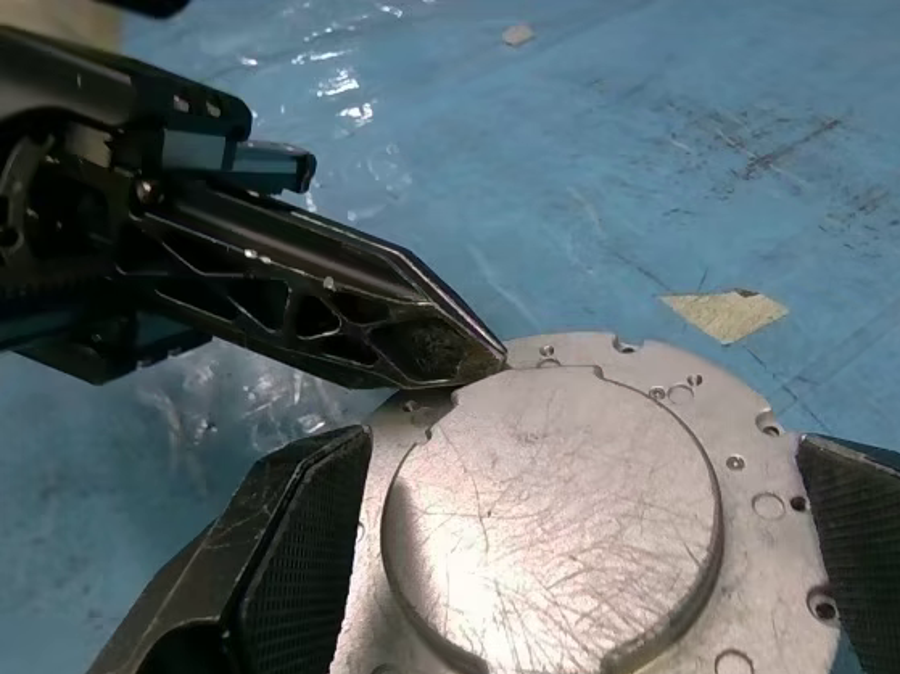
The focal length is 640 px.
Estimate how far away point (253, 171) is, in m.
0.143
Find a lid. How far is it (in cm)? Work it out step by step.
Pixel: (556, 521)
Opposite edges: (454, 668), (646, 399)
Size in the image = √((646 - 454)² + (668 - 399)²) = 330 px
Physical size ≈ 5.3 cm
Depth = focal length · physical size / size in the image = 640 · 5.3 / 330 = 10.3 cm
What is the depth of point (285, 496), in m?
0.075
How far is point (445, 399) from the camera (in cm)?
12.9
